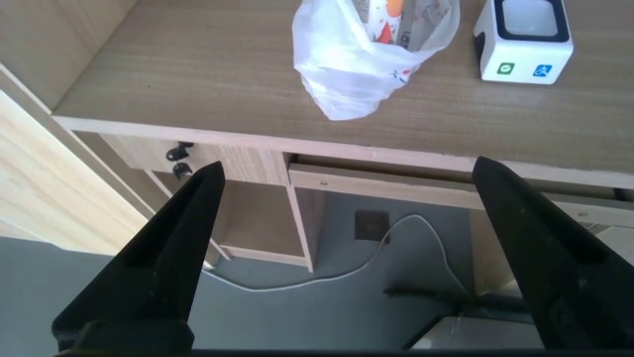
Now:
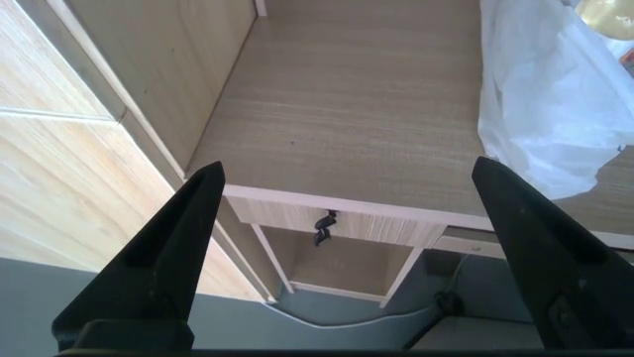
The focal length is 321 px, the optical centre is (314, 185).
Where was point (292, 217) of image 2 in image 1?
[163, 157]
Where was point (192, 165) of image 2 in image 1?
[61, 105]
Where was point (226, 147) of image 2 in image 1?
[94, 90]
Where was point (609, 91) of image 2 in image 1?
[341, 17]
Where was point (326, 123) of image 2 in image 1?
[181, 71]
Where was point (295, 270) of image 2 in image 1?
[227, 235]
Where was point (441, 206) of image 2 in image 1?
[256, 131]
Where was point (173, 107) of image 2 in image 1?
[30, 50]
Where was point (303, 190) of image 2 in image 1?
[146, 121]
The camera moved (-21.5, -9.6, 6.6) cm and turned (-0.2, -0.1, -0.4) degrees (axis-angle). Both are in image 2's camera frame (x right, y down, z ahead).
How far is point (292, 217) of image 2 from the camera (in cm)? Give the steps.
Same point in image 1: (163, 157)
Lens distortion: small
With the camera's turn undone = (163, 157) rotated by (0.2, 0.1, 0.4) degrees = (164, 155)
Shift in x = 164 - 292 = -128 px
Pixels from centre = 164 - 314 = -150 px
Depth = (focal length × move right - pixels from centre × move ahead) / shift = (321 × (-21.5) - (-150) × 6.6) / (-128) = (-6901.5 - (-990)) / (-128) = -5911.5 / (-128) = 46.2 cm
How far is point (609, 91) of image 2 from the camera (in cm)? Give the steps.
Same point in image 1: (341, 17)
Lens distortion: too large to triangulate
Depth by eye ≈ 25.9 cm
